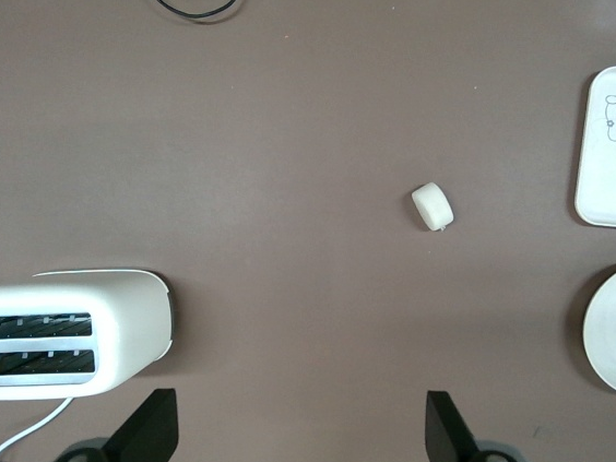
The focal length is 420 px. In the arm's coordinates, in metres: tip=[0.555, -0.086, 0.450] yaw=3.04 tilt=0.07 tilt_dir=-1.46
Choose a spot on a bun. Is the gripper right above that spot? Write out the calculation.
Bun: pixel (433, 204)
Spot straight below the gripper: (326, 291)
Offset right in the picture ≈ 0.146 m
Offset up in the picture ≈ 0.118 m
Picture right, in the arm's axes = (cos(yaw), sin(yaw)) = (cos(3.04), sin(3.04)) = (-0.995, 0.101)
Picture up, in the arm's axes = (-sin(yaw), cos(yaw)) = (-0.101, -0.995)
Move = offset right × picture right + offset up × picture up = 0.146 × (-0.995, 0.101) + 0.118 × (-0.101, -0.995) = (-0.157, -0.103) m
Goal = tip + move = (0.555, -0.086) + (-0.157, -0.103) = (0.398, -0.189) m
Distance to move = √((-0.157)² + (-0.103)²) = 0.188 m
Lined up (within 0.02 m)? 0.188 ≥ 0.02, so no
